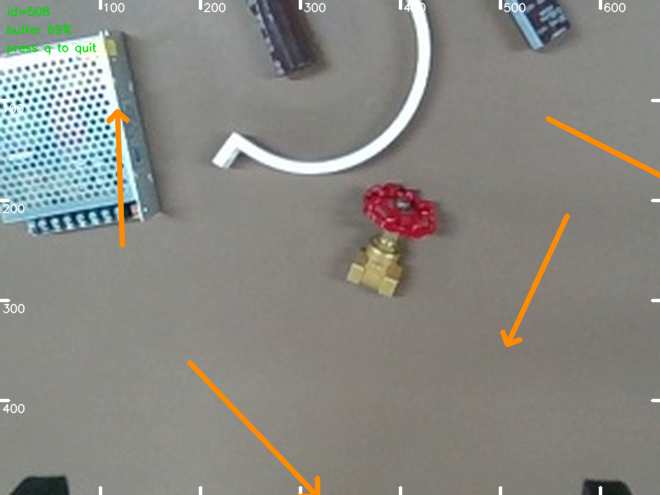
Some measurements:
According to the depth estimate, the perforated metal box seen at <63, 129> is 0.58 meters from the camera.
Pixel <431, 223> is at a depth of 0.57 meters.
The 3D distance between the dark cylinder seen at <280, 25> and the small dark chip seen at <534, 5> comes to 0.16 meters.
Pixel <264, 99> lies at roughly 0.60 meters from the camera.
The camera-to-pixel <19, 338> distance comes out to 0.66 meters.
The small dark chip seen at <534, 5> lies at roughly 0.53 meters from the camera.
